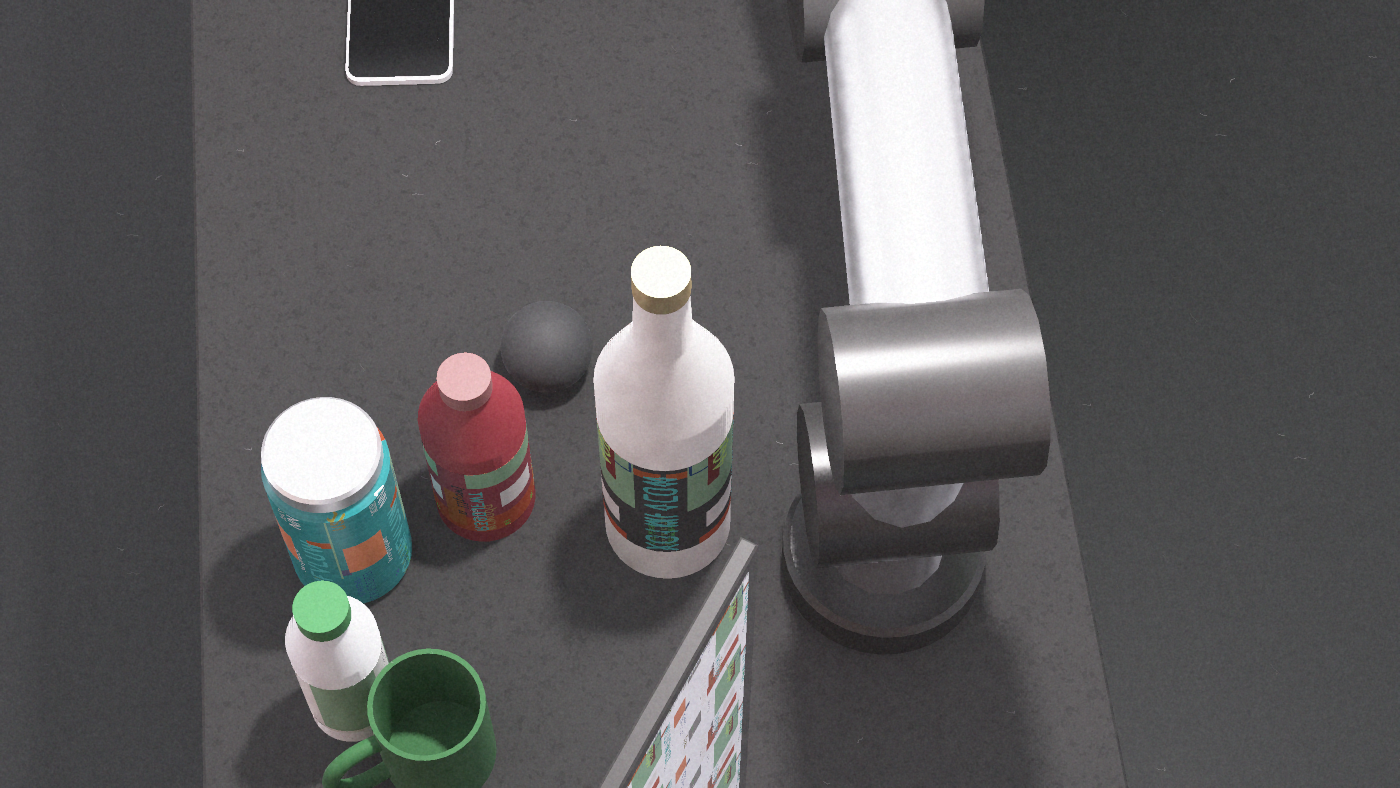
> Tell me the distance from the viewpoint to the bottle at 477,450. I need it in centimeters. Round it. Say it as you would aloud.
one hundred thirty-eight centimetres
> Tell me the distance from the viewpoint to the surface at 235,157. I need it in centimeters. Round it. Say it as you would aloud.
one hundred sixty centimetres
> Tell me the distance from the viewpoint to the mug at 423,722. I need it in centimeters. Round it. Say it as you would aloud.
one hundred forty-two centimetres
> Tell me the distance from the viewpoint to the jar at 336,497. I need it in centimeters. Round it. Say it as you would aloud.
one hundred thirty-three centimetres
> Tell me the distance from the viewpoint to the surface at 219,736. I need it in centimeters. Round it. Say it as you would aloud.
one hundred forty-two centimetres
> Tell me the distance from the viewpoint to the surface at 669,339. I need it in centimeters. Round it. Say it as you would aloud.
one hundred twenty-five centimetres
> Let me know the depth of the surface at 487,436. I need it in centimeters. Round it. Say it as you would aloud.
one hundred thirty-seven centimetres
